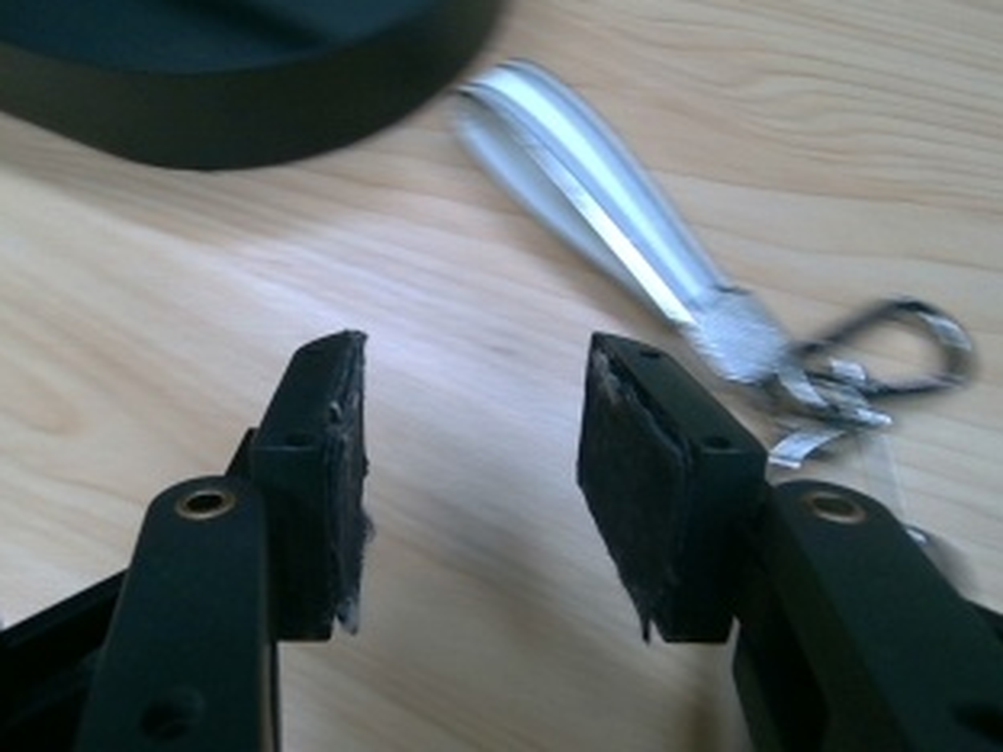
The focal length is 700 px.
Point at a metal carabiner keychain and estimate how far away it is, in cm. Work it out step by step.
Position in the image: (544, 143)
Opposite edges: (473, 153), (879, 400)
Span in the image = √((879 − 473)² + (400 − 153)²) = 475 px
Actual span ≈ 10.2 cm
Depth = focal length × actual span / span in the image = 700 × 10.2 / 475 = 15.0 cm
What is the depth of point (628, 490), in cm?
8.8
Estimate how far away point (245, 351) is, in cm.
14.8
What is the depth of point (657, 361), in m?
0.091
